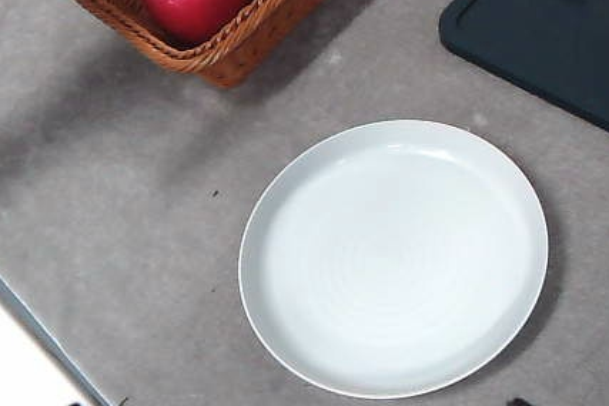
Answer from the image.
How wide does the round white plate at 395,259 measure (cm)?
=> 19 cm
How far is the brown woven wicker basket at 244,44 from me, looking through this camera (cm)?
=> 47 cm
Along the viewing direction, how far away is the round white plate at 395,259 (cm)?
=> 40 cm
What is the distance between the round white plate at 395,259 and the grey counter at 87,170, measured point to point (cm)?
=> 26 cm
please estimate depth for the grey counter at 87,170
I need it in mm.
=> 511 mm
